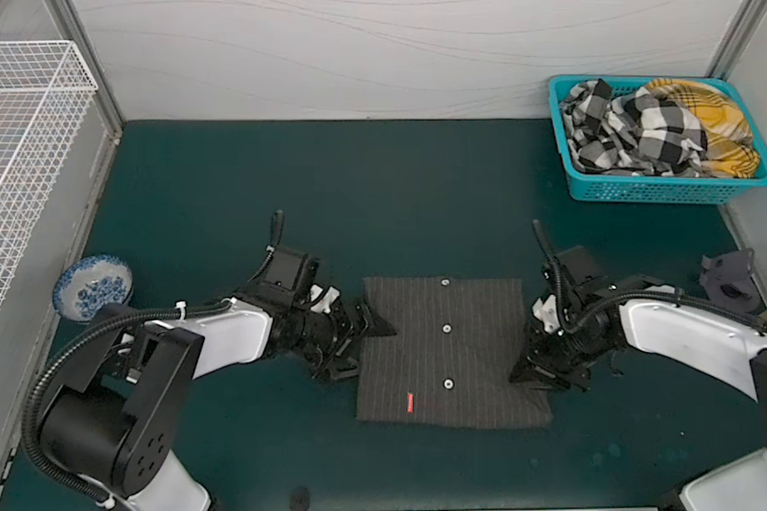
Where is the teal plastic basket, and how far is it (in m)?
(584, 187), 1.070 m
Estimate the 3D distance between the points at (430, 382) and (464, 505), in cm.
15.8
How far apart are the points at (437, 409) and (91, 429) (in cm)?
50.0
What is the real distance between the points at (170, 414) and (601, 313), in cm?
46.1
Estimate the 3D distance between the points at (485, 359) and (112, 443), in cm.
56.1
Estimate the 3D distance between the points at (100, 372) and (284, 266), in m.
0.314
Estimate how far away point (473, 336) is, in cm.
92.4
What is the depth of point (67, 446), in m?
0.468
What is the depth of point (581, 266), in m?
0.766
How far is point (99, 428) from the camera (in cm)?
45.8
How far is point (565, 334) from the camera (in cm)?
78.0
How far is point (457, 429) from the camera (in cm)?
84.5
